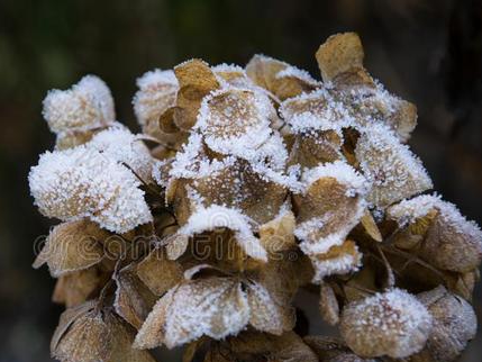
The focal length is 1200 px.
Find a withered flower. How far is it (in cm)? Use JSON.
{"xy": [255, 238], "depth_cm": 28.5}
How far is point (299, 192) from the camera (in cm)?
29.6
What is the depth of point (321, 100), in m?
0.307
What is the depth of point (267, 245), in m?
0.288
